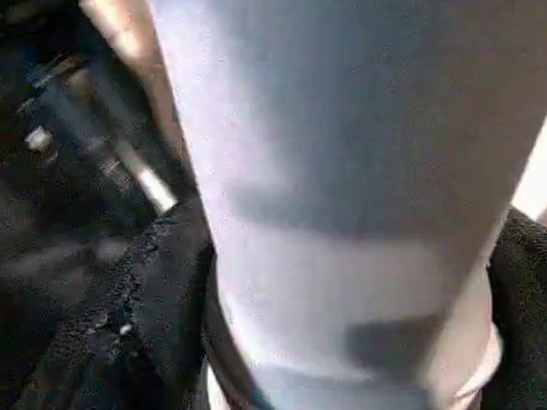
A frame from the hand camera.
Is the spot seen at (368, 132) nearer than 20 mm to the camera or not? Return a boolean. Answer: false
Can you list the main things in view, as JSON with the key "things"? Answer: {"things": ["large pale, smooth tapering object", "dark textured material", "blurry dark background clutter"]}
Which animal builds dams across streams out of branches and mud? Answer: The beaver.
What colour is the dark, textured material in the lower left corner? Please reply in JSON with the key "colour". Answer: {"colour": "black"}
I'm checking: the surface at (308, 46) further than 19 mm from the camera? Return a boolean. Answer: true
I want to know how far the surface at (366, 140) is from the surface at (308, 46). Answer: Straight-line distance, the surface at (366, 140) to the surface at (308, 46): 11 mm.
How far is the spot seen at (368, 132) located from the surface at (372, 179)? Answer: The actual distance between the spot seen at (368, 132) and the surface at (372, 179) is close to 6 mm.
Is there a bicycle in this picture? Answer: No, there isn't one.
